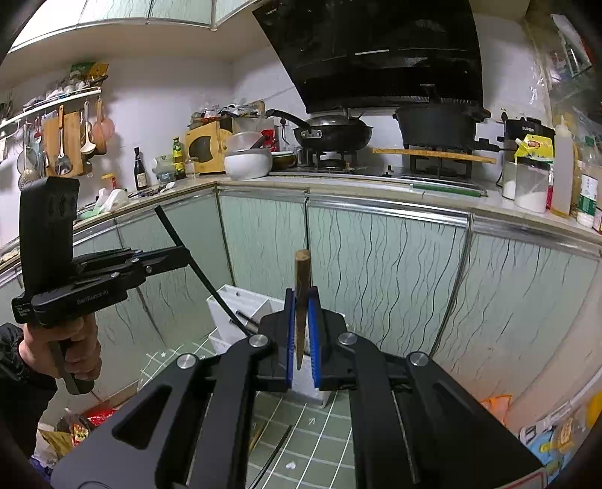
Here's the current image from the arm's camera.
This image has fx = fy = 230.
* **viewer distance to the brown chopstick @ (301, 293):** 11 cm
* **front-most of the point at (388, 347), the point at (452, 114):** the point at (452, 114)
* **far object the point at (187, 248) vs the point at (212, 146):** the point at (212, 146)
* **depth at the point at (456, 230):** 43 cm
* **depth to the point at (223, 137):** 105 cm
